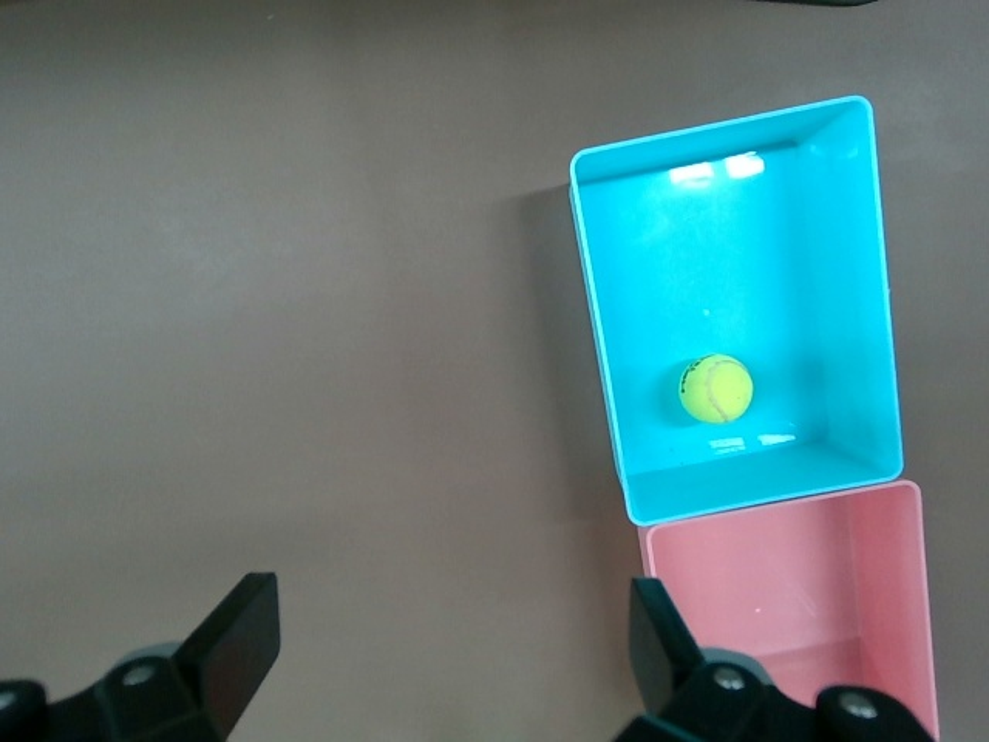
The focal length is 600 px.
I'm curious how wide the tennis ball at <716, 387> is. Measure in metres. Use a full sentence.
To fit around the tennis ball at <716, 387>, the fingers should spread 0.063 metres.
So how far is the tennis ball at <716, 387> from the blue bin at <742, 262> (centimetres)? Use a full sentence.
The direct distance between the tennis ball at <716, 387> and the blue bin at <742, 262> works out to 13.5 centimetres.
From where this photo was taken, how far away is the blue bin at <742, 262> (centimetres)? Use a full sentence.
From where the picture was taken, the blue bin at <742, 262> is about 58.4 centimetres away.
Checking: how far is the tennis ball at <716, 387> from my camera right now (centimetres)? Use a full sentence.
Relative to the camera, the tennis ball at <716, 387> sits at a depth of 54.2 centimetres.
